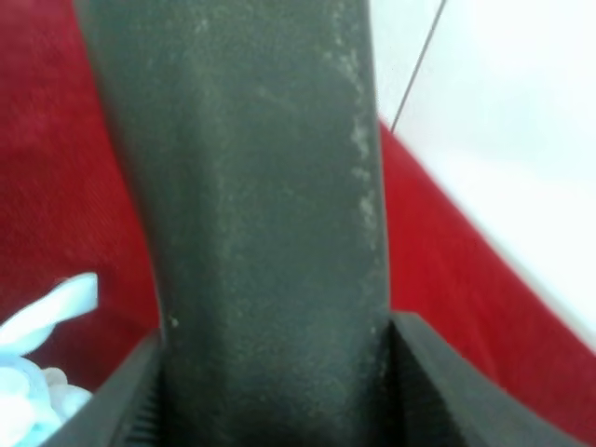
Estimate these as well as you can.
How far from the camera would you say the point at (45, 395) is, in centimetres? The camera is 24.5 centimetres from the point at (45, 395).
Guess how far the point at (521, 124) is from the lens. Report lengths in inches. Looks like 13.9 inches.
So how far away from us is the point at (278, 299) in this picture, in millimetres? Depth: 92 millimetres.
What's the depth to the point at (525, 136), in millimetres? It's roughly 355 millimetres from the lens.
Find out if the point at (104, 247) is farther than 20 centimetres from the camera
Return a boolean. True
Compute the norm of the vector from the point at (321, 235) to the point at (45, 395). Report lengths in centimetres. My estimate is 20.1 centimetres.
